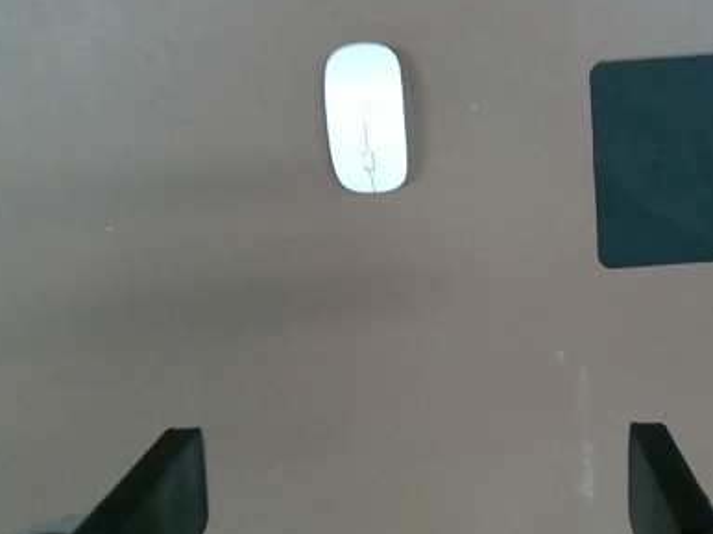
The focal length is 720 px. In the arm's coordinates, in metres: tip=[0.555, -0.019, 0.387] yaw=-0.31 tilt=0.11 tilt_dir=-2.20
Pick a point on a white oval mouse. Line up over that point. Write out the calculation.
White oval mouse: at (364, 121)
Where the gripper would land: (470, 149)
Gap right in the image ≈ -0.078 m
Gap up in the image ≈ 0.024 m
Image right, in the arm's axes = (cos(yaw), sin(yaw)) = (cos(-0.31), sin(-0.31)) = (0.952, -0.305)
Image up, in the arm's axes = (-sin(yaw), cos(yaw)) = (0.305, 0.952)
Move = gap right × image right + gap up × image up = -0.078 × (0.952, -0.305) + 0.024 × (0.305, 0.952) = (-0.067, 0.047) m
New position = tip + move = (0.555, -0.019) + (-0.067, 0.047) = (0.488, 0.028) m
Distance to move = √((-0.067)² + 0.047²) = 0.082 m
Lined up already (within 0.02 m)? 0.082 ≥ 0.02, so no
